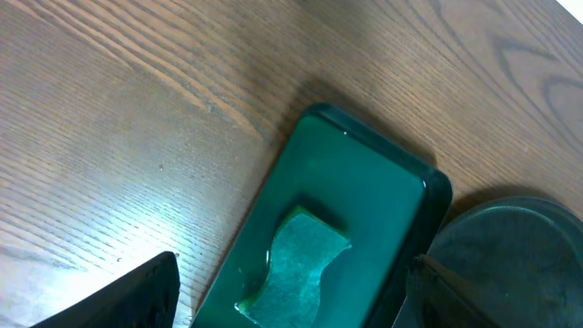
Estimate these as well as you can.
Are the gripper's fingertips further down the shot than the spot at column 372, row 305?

no

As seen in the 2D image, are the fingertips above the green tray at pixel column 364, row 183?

no

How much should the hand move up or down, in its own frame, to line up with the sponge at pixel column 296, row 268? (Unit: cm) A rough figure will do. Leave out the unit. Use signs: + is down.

14

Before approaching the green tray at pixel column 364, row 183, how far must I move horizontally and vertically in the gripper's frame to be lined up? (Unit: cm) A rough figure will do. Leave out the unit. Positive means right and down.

(8, 9)

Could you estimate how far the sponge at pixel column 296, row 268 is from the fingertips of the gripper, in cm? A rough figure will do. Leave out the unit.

20

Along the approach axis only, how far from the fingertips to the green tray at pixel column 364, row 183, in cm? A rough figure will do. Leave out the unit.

21

